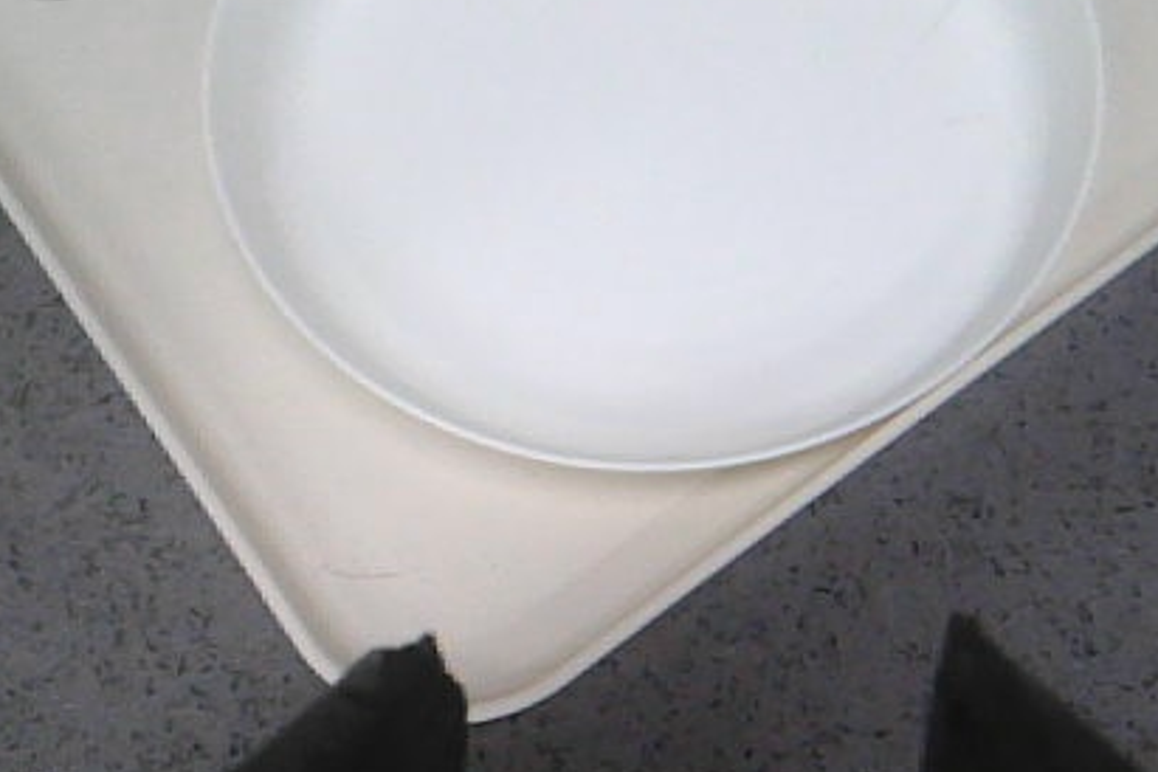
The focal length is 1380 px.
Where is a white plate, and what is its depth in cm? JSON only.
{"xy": [649, 142], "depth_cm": 30.5}
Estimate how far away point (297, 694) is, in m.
0.262
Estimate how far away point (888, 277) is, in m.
0.291
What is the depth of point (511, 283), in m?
0.291
